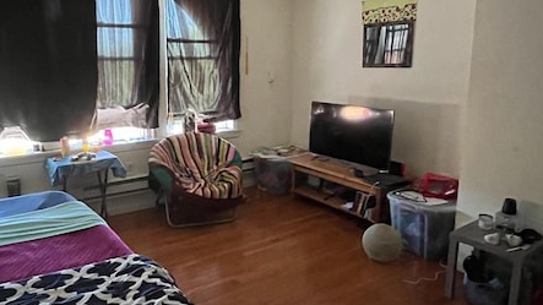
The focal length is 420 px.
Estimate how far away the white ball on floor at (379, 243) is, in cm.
302.5
